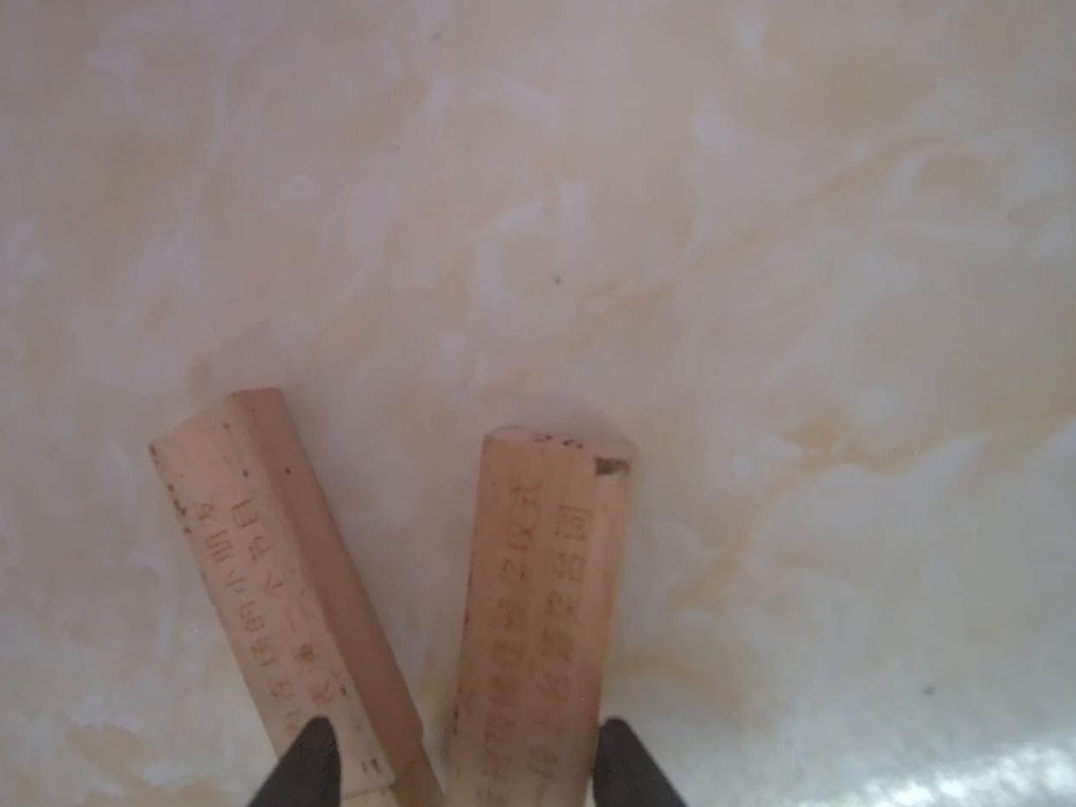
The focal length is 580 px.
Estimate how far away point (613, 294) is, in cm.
9.8
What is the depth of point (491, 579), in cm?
9.2
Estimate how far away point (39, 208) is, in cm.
13.5
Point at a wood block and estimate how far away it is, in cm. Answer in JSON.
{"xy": [555, 483], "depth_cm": 8.7}
